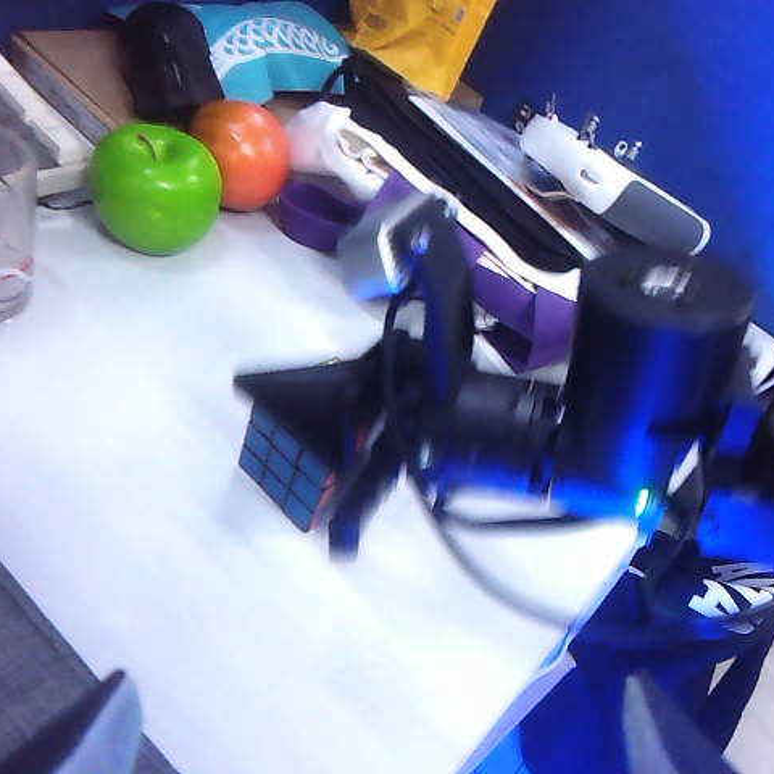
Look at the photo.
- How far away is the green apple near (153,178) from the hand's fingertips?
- Something like 430mm.
